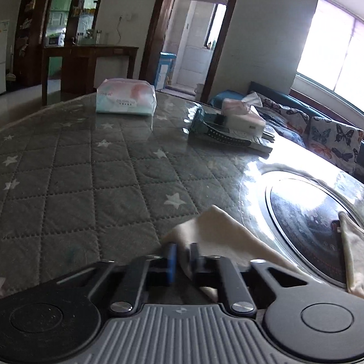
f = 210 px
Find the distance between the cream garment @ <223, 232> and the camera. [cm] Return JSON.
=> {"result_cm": 17.5}
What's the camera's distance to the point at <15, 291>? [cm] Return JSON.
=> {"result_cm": 10.3}
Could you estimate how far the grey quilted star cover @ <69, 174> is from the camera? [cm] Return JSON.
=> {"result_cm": 22.2}
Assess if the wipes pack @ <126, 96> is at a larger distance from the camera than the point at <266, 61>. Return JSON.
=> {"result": false}
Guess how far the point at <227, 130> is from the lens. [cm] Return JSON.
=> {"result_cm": 41.9}
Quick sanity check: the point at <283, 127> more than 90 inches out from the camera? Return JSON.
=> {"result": false}
